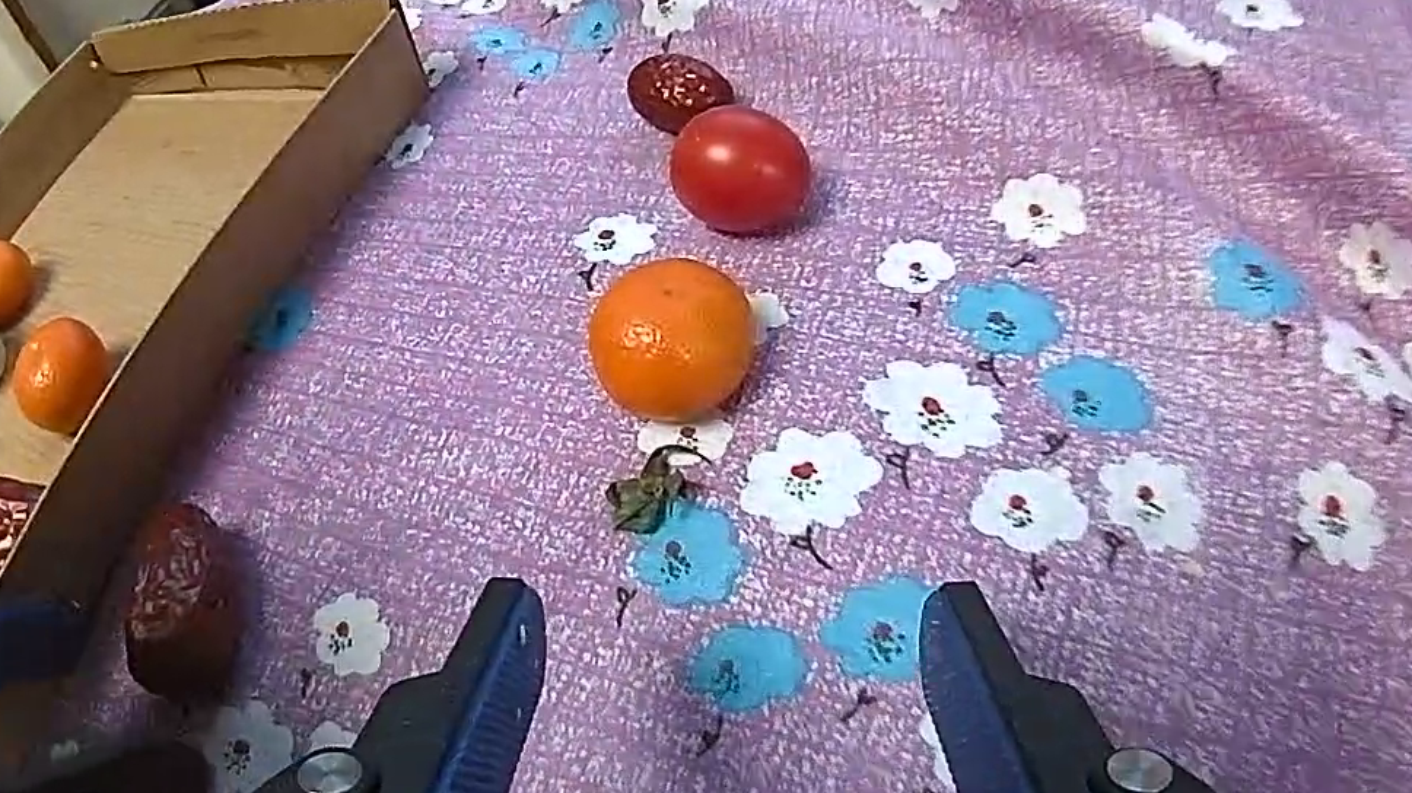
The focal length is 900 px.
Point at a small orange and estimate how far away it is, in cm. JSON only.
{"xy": [676, 321], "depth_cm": 17.0}
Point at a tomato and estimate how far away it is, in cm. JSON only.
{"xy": [741, 169], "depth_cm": 19.7}
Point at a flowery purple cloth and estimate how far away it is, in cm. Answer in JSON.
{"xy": [1325, 255], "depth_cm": 17.1}
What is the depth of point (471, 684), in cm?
9.3
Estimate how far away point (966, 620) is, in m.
0.105
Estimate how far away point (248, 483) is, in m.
0.199
